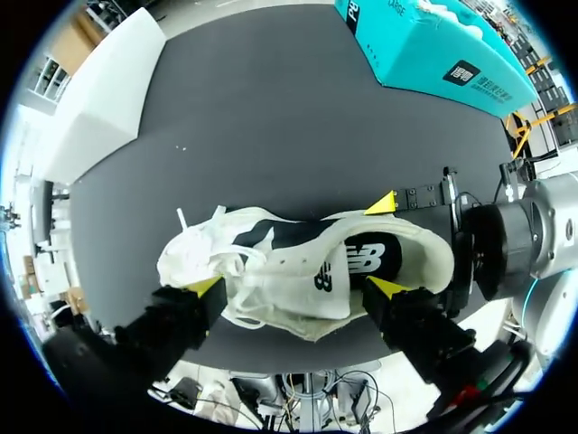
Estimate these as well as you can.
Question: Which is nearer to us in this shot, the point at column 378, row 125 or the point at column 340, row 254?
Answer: The point at column 340, row 254.

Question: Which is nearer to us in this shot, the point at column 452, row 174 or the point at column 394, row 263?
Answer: The point at column 452, row 174.

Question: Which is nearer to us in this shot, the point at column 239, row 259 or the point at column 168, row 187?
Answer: The point at column 239, row 259.

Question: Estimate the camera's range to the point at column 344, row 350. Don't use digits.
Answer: Twenty-one centimetres.

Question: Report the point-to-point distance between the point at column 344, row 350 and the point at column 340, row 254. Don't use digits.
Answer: Nineteen centimetres.

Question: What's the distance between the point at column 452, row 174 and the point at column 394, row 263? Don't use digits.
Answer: Eleven centimetres.

